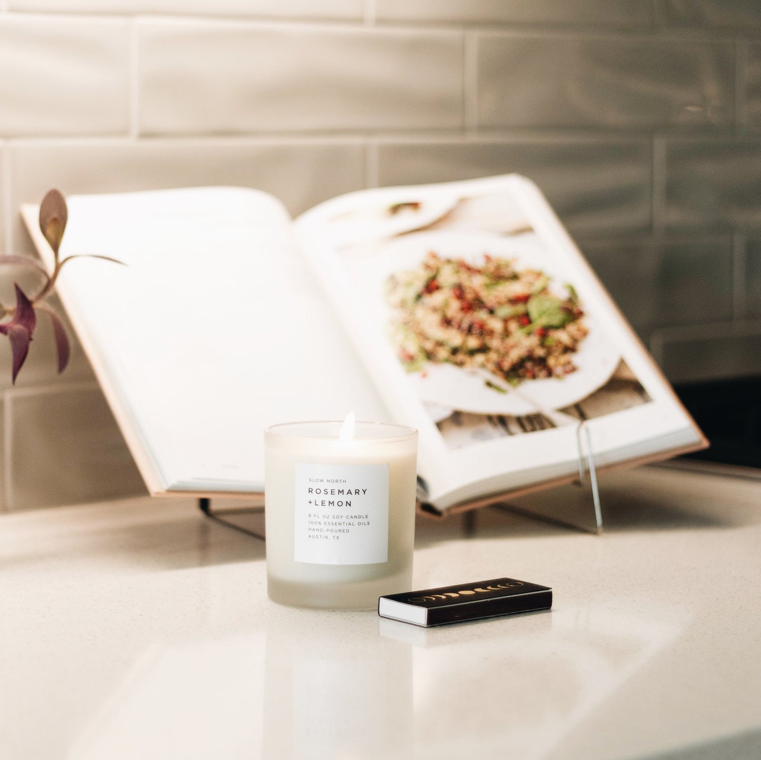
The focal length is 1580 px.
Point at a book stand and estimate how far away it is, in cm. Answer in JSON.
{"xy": [468, 515], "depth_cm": 110.8}
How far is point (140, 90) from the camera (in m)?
1.161
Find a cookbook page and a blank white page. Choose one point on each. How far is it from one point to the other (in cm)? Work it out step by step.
Cookbook page: at (487, 333), depth: about 108.6 cm
Blank white page: at (205, 331), depth: about 104.1 cm
Difference across the image: about 19.0 cm
Depth difference = 108.6 - 104.1 = 4.5 cm
Straight-line distance = sqrt(difference across the image^2 + depth difference^2) = sqrt(19.0^2 + 4.5^2) = 19.5 cm
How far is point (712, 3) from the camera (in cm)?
143.0
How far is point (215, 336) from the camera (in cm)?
104.2
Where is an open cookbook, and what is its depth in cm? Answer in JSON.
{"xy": [360, 335], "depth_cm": 107.6}
